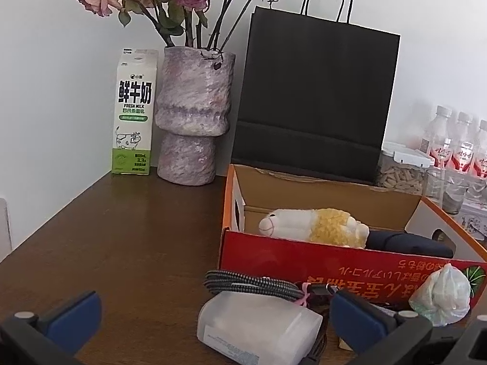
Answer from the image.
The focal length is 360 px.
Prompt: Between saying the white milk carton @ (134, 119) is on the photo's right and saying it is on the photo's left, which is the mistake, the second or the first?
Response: The first.

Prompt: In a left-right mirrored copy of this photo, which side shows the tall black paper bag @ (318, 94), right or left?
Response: Left.

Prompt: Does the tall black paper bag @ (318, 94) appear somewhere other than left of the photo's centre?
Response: Yes.

